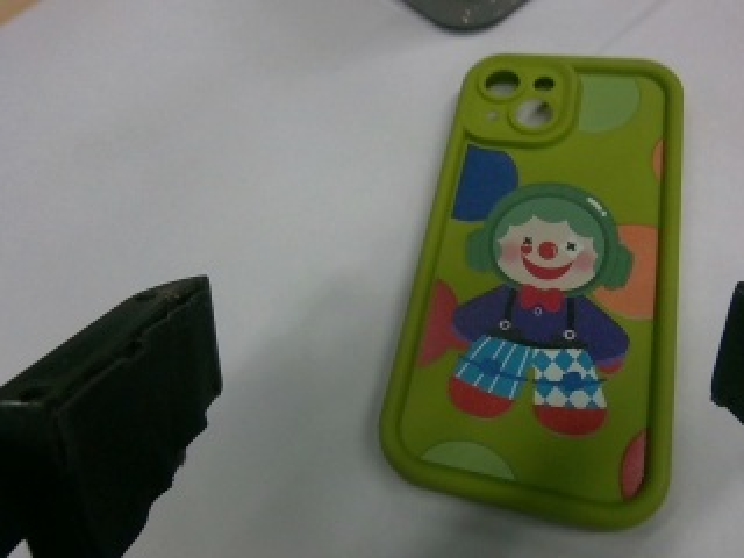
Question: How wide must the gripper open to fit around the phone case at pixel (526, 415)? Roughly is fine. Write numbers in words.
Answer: seven centimetres

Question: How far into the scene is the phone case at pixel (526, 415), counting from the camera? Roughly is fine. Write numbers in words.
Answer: thirteen centimetres

